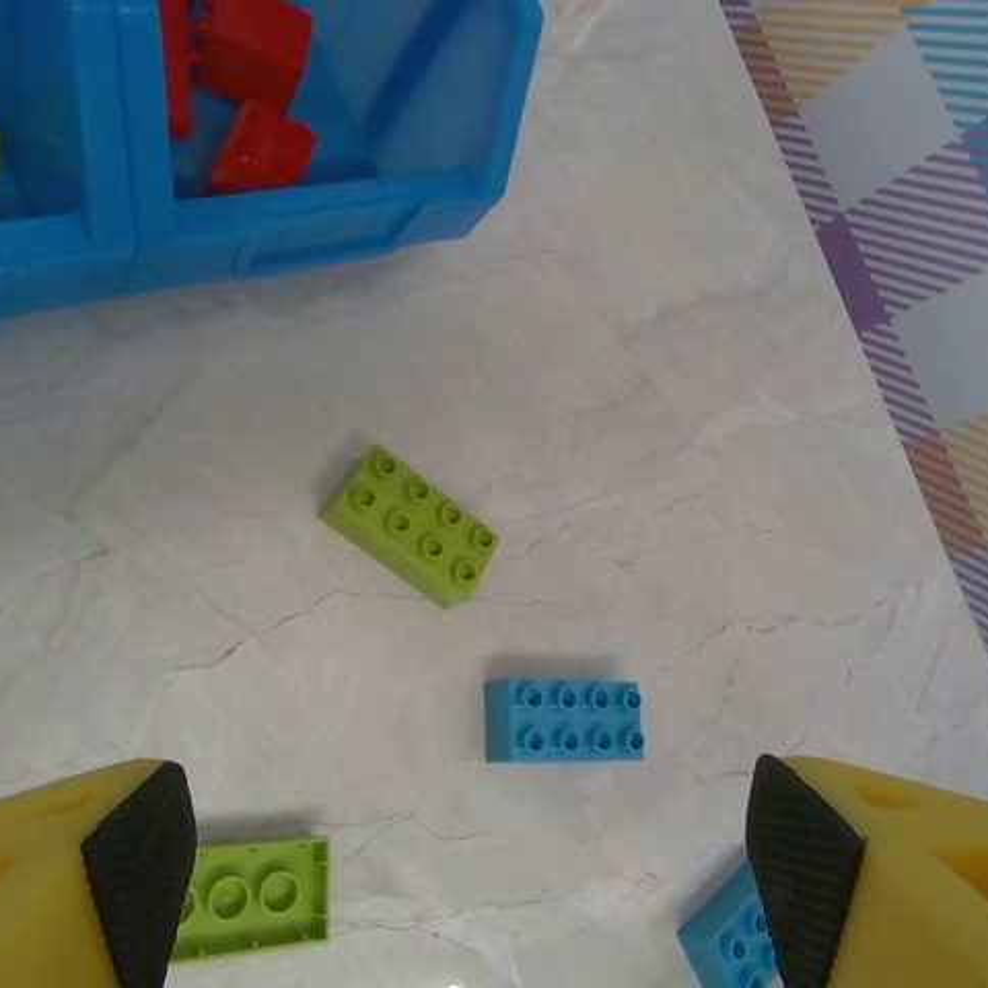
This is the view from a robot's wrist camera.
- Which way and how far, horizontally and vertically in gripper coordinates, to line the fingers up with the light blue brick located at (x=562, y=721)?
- Right 3.8 cm; down 14.4 cm.
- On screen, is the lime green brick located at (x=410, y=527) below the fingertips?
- No.
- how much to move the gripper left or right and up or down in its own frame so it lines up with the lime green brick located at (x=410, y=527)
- Left 2.0 cm; down 7.1 cm.
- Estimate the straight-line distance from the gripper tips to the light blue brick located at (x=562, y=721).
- 23.1 cm.
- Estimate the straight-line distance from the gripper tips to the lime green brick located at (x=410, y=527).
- 21.3 cm.
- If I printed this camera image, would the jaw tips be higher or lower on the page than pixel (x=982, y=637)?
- Lower.
